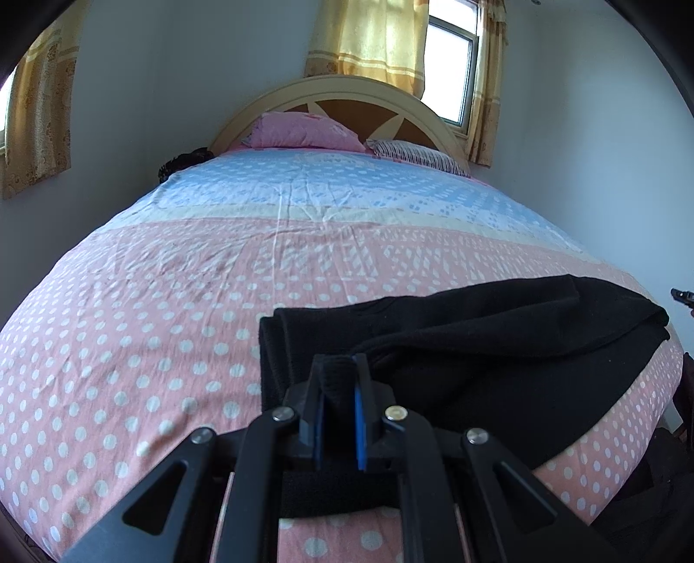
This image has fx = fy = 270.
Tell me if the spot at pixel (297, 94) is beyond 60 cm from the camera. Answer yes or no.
Yes.
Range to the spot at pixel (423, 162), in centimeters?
140.8 cm.
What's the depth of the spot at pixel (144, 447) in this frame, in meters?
0.094 m.
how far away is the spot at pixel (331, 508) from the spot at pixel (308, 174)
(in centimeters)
72.4 cm.
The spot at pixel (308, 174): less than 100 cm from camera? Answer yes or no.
Yes.
